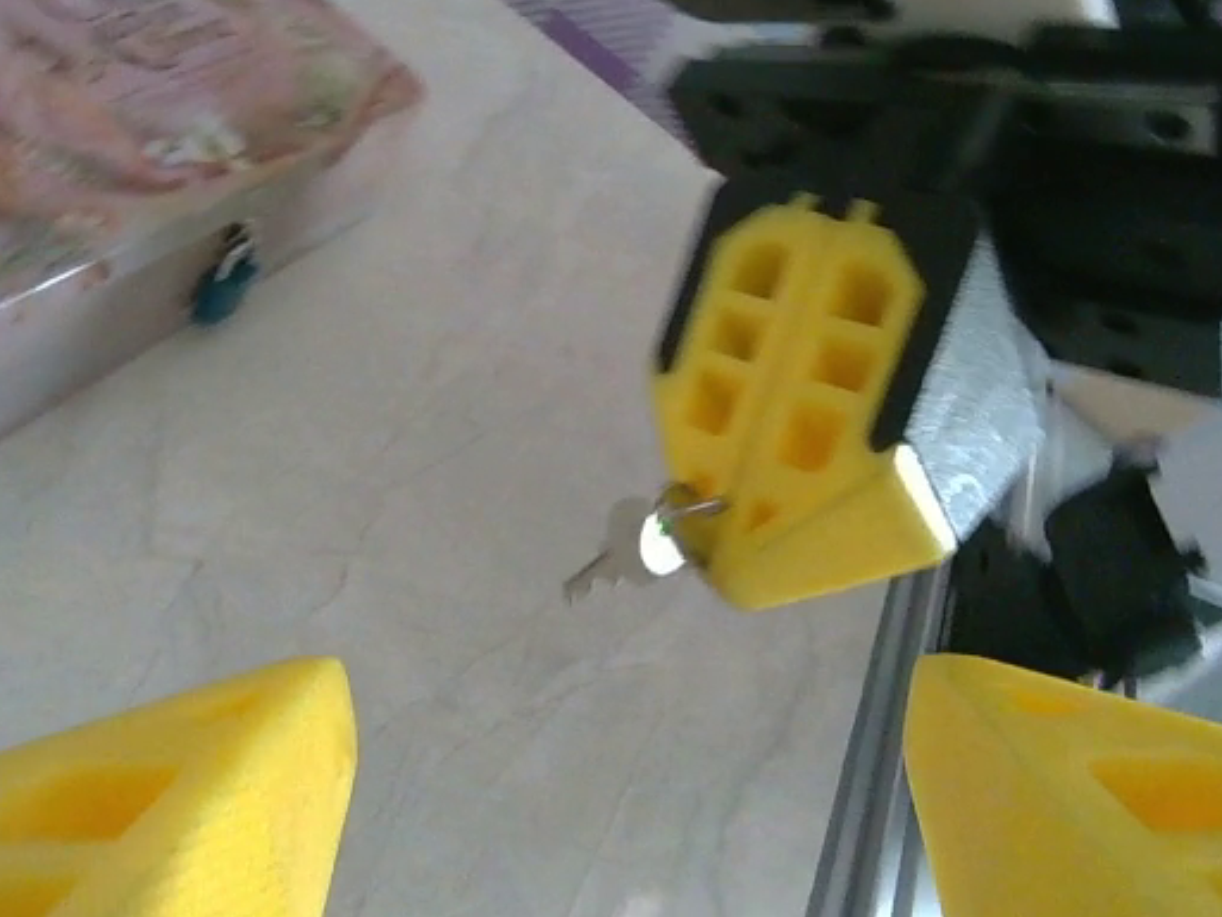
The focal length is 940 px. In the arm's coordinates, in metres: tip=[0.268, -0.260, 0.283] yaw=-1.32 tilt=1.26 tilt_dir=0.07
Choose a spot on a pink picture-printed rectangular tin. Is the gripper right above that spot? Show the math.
Pink picture-printed rectangular tin: at (108, 86)
Going straight down, the gripper lands: below the image
Error right in the image ≈ -0.125 m
Error up in the image ≈ 0.278 m
Image right, in the arm's axes = (cos(yaw), sin(yaw)) = (cos(-1.32), sin(-1.32)) = (0.248, -0.969)
Image up, in the arm's axes = (-sin(yaw), cos(yaw)) = (0.969, 0.248)
Move = error right × image right + error up × image up = -0.125 × (0.248, -0.969) + 0.278 × (0.969, 0.248) = (0.238, 0.190) m
Goal = tip + move = (0.268, -0.260) + (0.238, 0.190) = (0.506, -0.070) m
Length of the move = √(0.238² + 0.190²) = 0.305 m
Lined up (within 0.02 m)? 0.305 ≥ 0.02, so no
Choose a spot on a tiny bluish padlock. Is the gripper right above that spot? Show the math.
Tiny bluish padlock: at (220, 291)
Going straight down, the gripper lands: below the image
Error right in the image ≈ -0.063 m
Error up in the image ≈ 0.246 m
Image right, in the arm's axes = (cos(yaw), sin(yaw)) = (cos(-1.32), sin(-1.32)) = (0.248, -0.969)
Image up, in the arm's axes = (-sin(yaw), cos(yaw)) = (0.969, 0.248)
Move = error right × image right + error up × image up = -0.063 × (0.248, -0.969) + 0.246 × (0.969, 0.248) = (0.223, 0.122) m
Goal = tip + move = (0.268, -0.260) + (0.223, 0.122) = (0.491, -0.138) m
Length of the move = √(0.223² + 0.122²) = 0.254 m
Lined up (within 0.02 m)? 0.254 ≥ 0.02, so no
